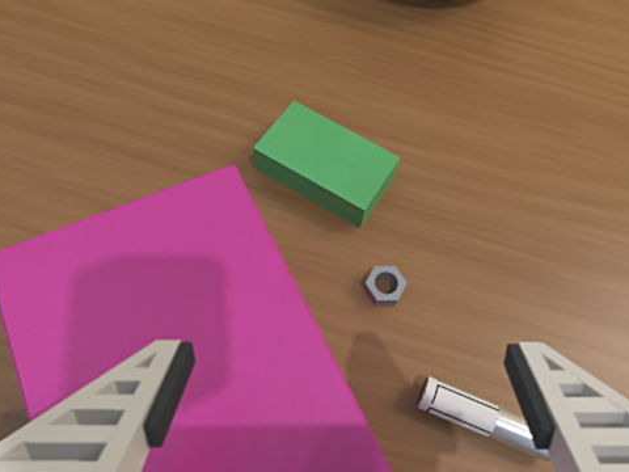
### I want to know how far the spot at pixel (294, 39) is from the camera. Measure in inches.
9.4 in.

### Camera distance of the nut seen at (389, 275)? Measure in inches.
7.2 in.

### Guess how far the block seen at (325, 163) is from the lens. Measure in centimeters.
19.1 cm.

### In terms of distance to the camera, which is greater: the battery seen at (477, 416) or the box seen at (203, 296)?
The battery.

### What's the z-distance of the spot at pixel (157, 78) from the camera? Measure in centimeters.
22.4 cm.

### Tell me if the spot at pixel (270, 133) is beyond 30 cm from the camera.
No.

